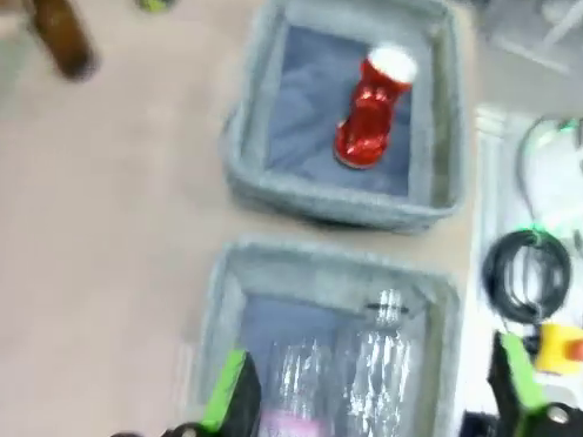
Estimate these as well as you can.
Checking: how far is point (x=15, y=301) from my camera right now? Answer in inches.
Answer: 15.0 in
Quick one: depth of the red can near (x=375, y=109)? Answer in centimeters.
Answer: 39.5 cm
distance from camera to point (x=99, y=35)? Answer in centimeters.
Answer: 47.3 cm
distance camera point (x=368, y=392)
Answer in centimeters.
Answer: 34.7 cm
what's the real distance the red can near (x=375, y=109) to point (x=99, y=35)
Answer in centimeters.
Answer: 35.9 cm
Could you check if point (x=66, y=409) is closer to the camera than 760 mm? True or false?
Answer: true
